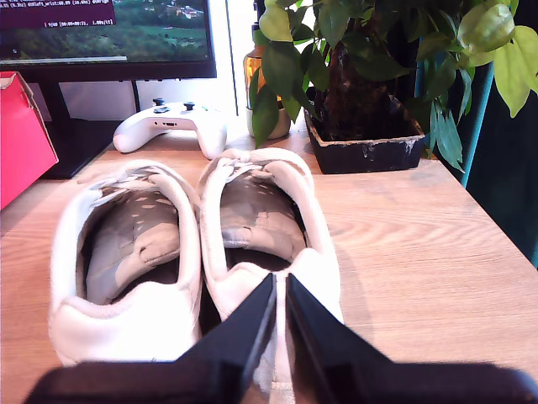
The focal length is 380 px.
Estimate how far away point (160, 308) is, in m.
0.18
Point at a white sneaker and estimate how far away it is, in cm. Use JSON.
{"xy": [105, 252], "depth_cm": 24.7}
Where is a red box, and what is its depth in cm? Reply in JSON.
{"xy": [27, 151], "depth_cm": 42.5}
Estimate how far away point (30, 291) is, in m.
0.31
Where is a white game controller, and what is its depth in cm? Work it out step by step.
Position in the image: (163, 118)
Endpoints: (120, 124), (226, 131)
Size in the image = sqrt((226 - 120)^2 + (131 - 124)^2) = 106 px
True size ≈ 14.7 cm
Depth = focal length * true size / size in the image = 380 * 14.7 / 106 = 52.7 cm
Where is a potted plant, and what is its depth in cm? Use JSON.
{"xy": [361, 130], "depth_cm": 49.6}
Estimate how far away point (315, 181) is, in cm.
44.4
